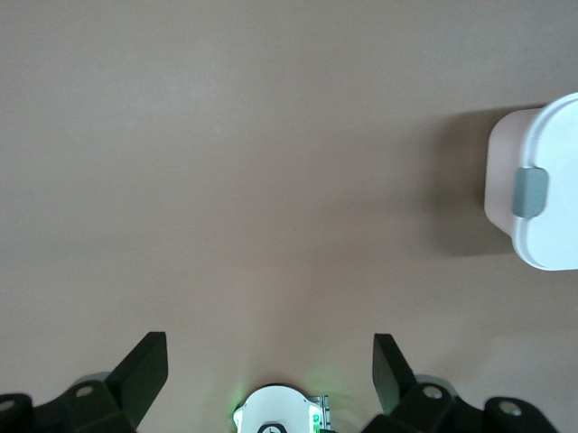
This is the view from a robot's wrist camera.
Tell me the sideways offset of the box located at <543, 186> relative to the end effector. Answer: 13.1 inches right
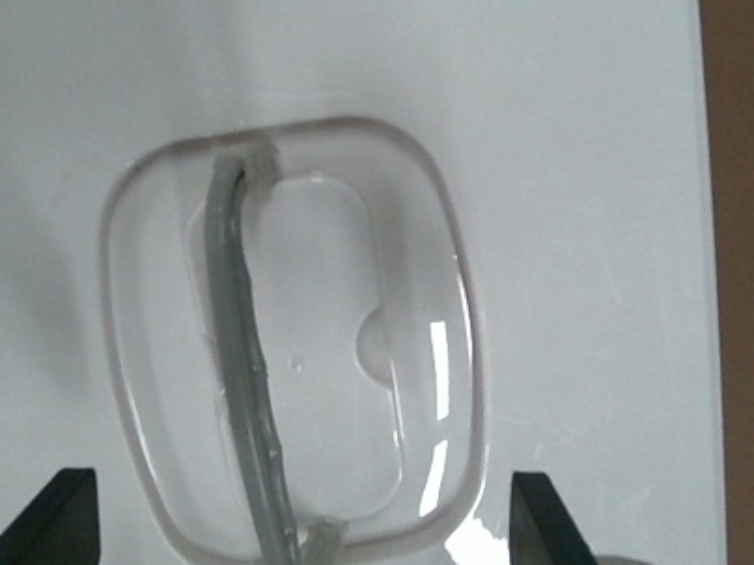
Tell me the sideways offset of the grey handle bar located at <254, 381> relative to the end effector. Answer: 0.6 inches left
